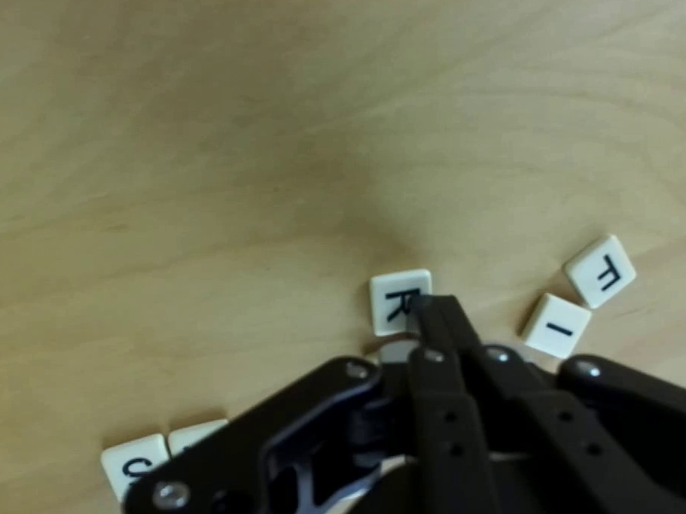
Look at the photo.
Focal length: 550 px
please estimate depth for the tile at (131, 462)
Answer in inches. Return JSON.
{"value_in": 6.4}
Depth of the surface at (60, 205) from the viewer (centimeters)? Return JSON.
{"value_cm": 14.2}
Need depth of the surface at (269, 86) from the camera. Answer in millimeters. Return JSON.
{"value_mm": 145}
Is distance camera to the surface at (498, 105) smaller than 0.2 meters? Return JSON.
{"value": true}
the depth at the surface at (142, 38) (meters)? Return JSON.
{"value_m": 0.135}
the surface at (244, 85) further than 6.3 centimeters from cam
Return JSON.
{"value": true}
